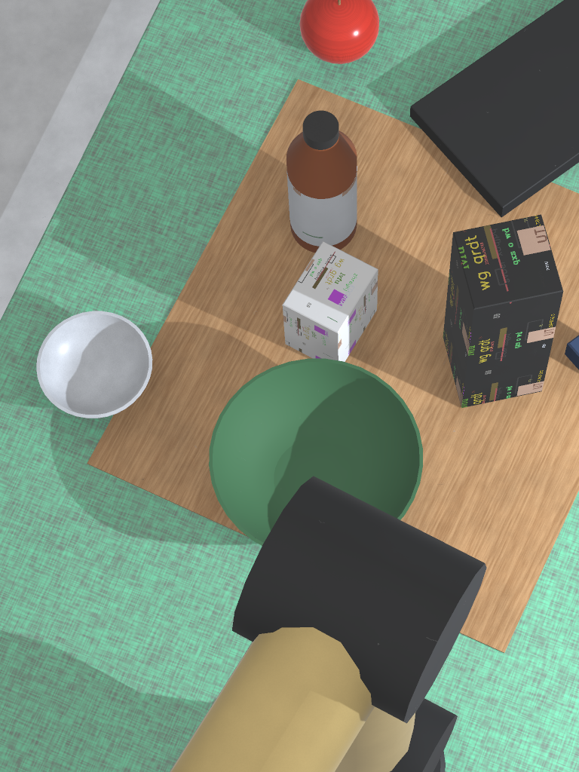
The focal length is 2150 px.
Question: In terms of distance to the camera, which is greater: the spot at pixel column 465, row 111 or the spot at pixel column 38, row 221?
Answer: the spot at pixel column 38, row 221

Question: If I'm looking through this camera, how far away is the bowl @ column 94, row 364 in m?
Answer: 1.89 m

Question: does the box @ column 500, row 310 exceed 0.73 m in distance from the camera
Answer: yes

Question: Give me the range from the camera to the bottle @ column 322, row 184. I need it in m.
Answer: 1.81 m

